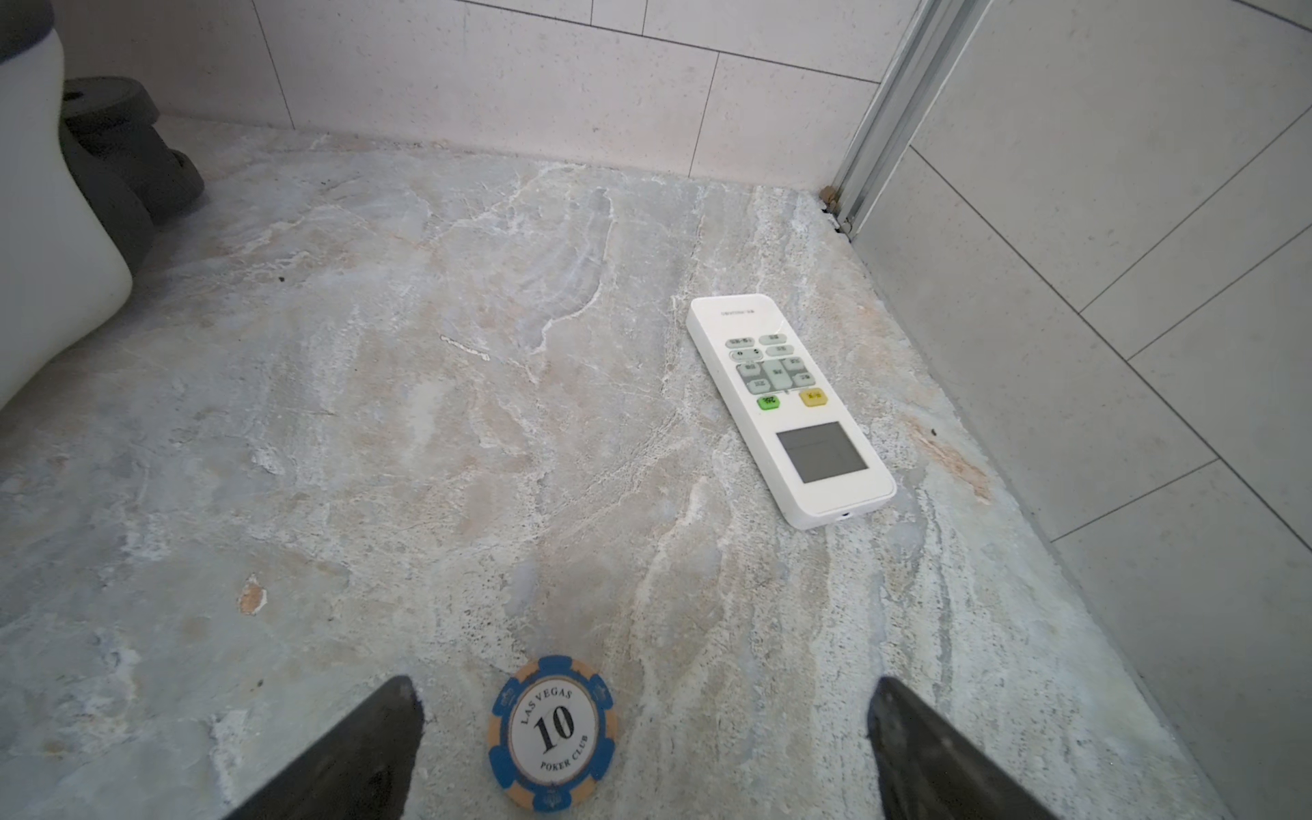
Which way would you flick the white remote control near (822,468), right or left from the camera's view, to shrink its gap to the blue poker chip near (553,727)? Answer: left
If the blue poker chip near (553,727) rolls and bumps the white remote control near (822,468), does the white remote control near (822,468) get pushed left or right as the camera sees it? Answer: right
